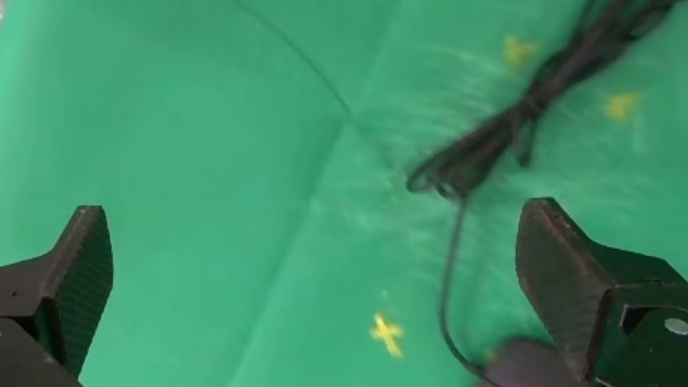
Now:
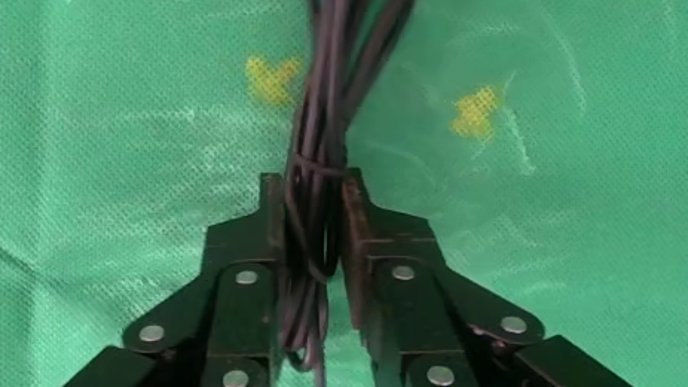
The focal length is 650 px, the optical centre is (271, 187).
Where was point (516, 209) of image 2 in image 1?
[623, 169]
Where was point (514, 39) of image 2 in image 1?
[655, 70]
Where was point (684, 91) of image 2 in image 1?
out of view
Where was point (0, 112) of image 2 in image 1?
[368, 21]
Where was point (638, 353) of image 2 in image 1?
hidden
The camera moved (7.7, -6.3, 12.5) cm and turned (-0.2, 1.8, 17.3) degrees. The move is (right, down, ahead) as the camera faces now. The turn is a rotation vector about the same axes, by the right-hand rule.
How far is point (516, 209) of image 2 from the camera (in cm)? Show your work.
In image 1: (623, 169)
Lens distortion: small
Corrected for the turn = (623, 169) rotated by (0.2, -1.8, -17.3) degrees = (576, 68)
Parallax in y = 68 - 209 = -141 px
Pixels from centre = 68 - 187 = -119 px
Depth = (focal length * move down - pixels from centre * move ahead) / parallax = (650 * (-6.3) - (-119) * 12.5) / (-141) = (-4095 - (-1487.5)) / (-141) = -2607.5 / (-141) = 18.5 cm
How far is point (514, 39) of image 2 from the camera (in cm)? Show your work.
In image 1: (655, 70)
Lens distortion: small
Corrected for the turn = (655, 70) rotated by (0.2, -1.8, -17.3) degrees = (577, -35)
Parallax in y = -35 - 39 = -74 px
Pixels from centre = -35 - 187 = -222 px
Depth = (focal length * move down - pixels from centre * move ahead) / parallax = (650 * (-6.3) - (-222) * 12.5) / (-74) = (-4095 - (-2775)) / (-74) = -1320 / (-74) = 17.8 cm
